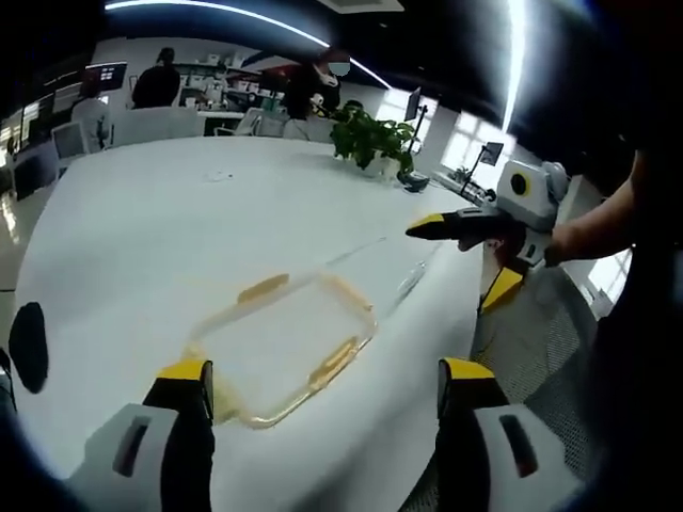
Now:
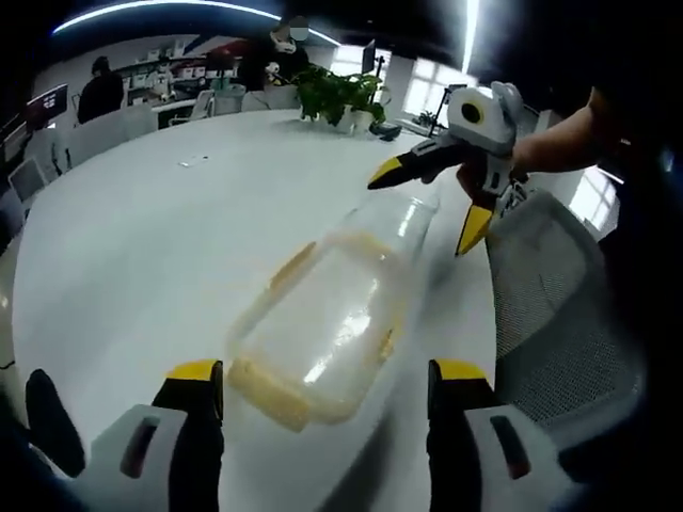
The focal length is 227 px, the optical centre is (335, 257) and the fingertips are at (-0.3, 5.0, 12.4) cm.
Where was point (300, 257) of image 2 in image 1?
[270, 284]
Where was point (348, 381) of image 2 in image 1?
[277, 400]
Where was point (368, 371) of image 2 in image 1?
[298, 397]
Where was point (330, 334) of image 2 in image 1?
[279, 356]
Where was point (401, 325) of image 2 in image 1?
[348, 366]
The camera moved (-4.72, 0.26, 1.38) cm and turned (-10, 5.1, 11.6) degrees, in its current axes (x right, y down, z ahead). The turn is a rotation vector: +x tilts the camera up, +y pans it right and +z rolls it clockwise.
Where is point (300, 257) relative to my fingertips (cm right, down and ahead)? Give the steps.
Match in image 1: (270, 284)
Lens distortion: small
With the camera's turn undone = (270, 284) rotated by (10, -5.1, -11.6) degrees = (251, 260)
Disparity in x = 251 - 300 = -49 px
Pixels from centre = 251 - 335 = -84 px
Depth = (focal length × move right - pixels from centre × move ahead) / disparity = (227 × (-4.72) - (-84) × 1.38) / (-49) = (-1071.44 - (-115.92)) / (-49) = -955.52 / (-49) = 19.5 cm
Right of the camera = (x - centre x) × depth / focal length = (300 - 335) × 19.5 / 227 = -3.0 cm
Down from the camera = (y - centre y) × depth / focal length = (257 - 257) × 19.5 / 227 = 0.0 cm
Offset = (right, down, depth) - fingertips = (-3.0, 0.0, 19.5) - (-0.3, 5.0, 12.4) = (-2.7, -5.0, 7.1) cm
Between the fingers? no
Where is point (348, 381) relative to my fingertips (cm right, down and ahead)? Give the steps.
Match in image 1: (277, 400)
Lens distortion: too large to triangulate
Estimated depth ≈ 14.6 cm
Right of the camera ≈ 1.0 cm
Down from the camera ≈ 9.0 cm
Offset = (right, down, depth) - fingertips = (1.0, 9.0, 14.6) - (-0.3, 5.0, 12.4) = (1.3, 4.0, 2.2) cm
Between the fingers? no
